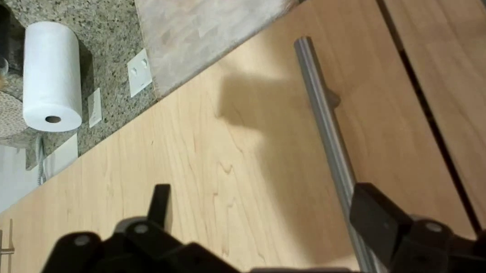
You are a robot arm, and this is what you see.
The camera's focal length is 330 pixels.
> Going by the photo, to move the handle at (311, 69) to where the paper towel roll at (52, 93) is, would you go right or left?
Left.
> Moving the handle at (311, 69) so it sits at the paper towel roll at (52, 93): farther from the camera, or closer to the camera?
Farther.
